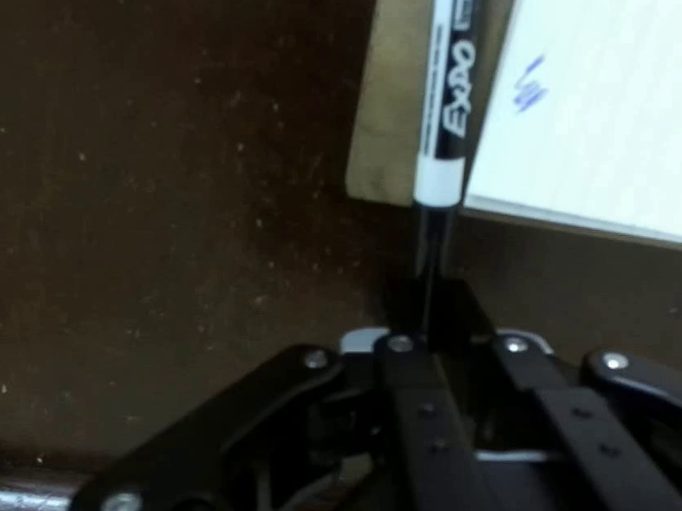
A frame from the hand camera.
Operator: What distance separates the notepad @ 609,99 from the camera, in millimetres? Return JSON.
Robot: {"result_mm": 143}
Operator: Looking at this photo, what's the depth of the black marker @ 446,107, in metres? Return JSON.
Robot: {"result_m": 0.136}
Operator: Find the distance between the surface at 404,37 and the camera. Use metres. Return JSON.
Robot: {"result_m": 0.141}
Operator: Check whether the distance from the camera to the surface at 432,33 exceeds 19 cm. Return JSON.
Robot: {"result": false}
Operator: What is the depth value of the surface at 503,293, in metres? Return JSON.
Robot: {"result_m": 0.182}
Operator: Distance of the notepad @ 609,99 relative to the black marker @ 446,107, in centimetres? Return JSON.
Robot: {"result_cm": 3.9}
